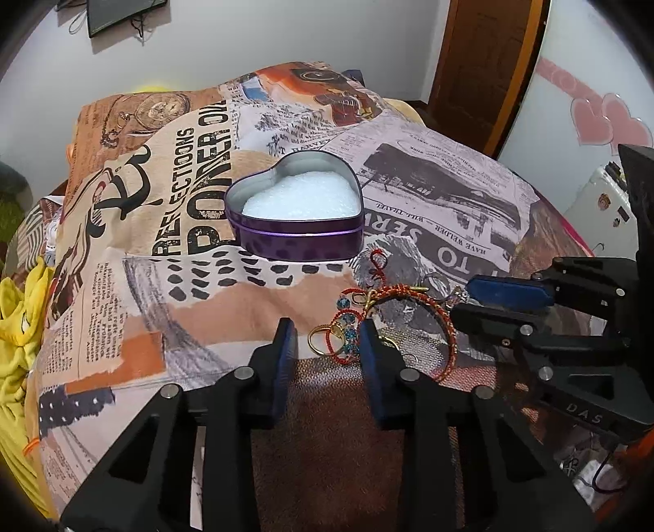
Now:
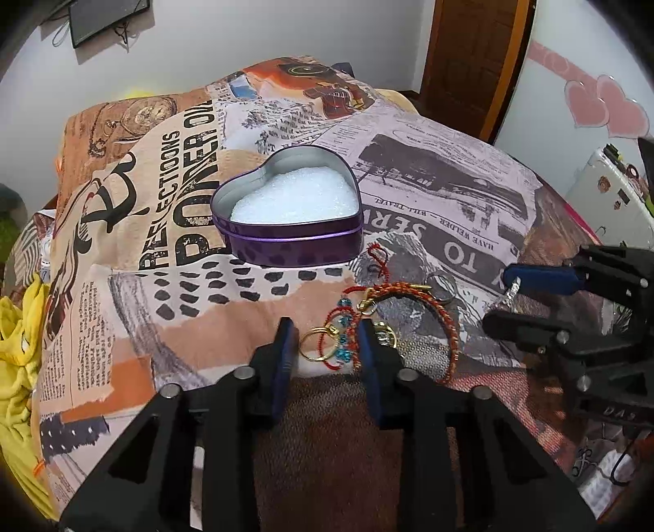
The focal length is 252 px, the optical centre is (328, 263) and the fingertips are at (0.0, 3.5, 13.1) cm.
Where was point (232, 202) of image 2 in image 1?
[244, 199]
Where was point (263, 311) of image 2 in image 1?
[269, 296]
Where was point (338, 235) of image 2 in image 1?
[340, 233]
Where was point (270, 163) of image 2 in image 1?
[280, 165]
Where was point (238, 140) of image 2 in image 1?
[250, 141]
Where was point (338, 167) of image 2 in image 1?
[344, 173]
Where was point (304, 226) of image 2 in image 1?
[310, 223]
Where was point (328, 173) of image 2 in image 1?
[334, 178]
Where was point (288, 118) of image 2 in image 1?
[299, 123]
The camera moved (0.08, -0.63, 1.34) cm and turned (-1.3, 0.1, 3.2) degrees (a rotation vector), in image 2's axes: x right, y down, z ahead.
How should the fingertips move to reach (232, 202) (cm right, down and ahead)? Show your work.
Match in image 1: (244, 199)
Lens distortion: small
With the camera's turn undone = (244, 199) rotated by (1.3, -0.1, -3.2) degrees = (239, 198)
Disparity in x = 239 - 232 = 7 px, too small to triangulate
Estimated depth ≈ 16.5 cm
Right of the camera ≈ -6.7 cm
Down from the camera ≈ -4.3 cm
From the fingertips = (right, down, depth) - fingertips = (-6.7, -4.3, 16.5) - (0.0, 3.5, 13.1) = (-6.7, -7.8, 3.4) cm
Would the fingertips close on that exact spot? no
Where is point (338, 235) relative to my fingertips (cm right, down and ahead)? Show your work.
Match in image 1: (340, 233)
Lens distortion: small
With the camera's turn undone = (340, 233) rotated by (1.3, -0.1, -3.2) degrees = (338, 227)
Disparity in y = 227 - 235 = -8 px, too small to triangulate
Estimated depth ≈ 13.8 cm
Right of the camera = (x - centre x) * depth / focal length = (338 - 328) * 13.8 / 252 = 0.5 cm
Down from the camera = (y - centre y) * depth / focal length = (235 - 263) * 13.8 / 252 = -1.5 cm
From the fingertips = (right, down, depth) - fingertips = (0.5, -1.5, 13.8) - (0.0, 3.5, 13.1) = (0.5, -5.0, 0.7) cm
Would the fingertips close on that exact spot? no
